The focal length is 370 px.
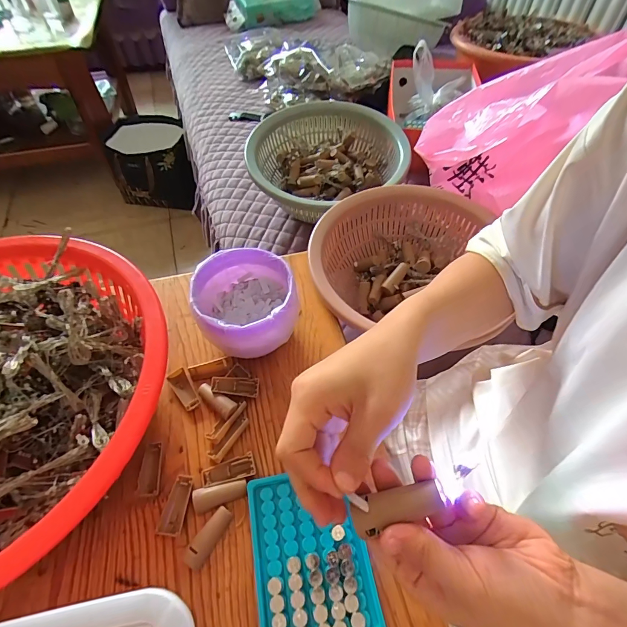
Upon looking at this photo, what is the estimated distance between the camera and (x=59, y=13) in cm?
121.8

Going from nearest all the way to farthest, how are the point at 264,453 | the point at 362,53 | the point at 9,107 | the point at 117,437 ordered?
1. the point at 117,437
2. the point at 264,453
3. the point at 362,53
4. the point at 9,107

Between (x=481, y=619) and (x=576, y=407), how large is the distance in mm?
160

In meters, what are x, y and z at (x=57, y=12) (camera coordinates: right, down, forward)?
(-0.834, -0.979, 1.210)

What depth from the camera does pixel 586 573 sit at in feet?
0.666

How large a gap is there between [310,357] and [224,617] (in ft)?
0.819

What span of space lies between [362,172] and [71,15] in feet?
4.216

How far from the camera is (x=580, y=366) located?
0.878 ft

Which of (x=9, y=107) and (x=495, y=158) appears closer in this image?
(x=495, y=158)

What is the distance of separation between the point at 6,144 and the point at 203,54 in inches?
30.72

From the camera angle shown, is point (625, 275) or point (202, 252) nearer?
point (625, 275)

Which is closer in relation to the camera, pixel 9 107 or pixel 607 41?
pixel 607 41

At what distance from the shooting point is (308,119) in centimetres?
73.0

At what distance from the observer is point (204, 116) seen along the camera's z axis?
990 mm

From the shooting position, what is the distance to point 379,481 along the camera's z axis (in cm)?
21.8

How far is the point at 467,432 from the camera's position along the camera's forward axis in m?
0.391

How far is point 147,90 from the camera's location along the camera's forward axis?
181.9 cm

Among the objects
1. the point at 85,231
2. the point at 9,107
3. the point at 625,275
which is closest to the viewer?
the point at 625,275

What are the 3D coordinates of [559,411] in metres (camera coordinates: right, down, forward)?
(0.191, 0.076, 0.288)

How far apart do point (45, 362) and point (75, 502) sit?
13.3 cm

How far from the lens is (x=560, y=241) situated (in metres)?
0.281

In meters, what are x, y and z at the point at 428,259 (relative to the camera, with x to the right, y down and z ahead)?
(0.174, -0.082, 0.562)

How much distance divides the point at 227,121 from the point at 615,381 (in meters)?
0.967
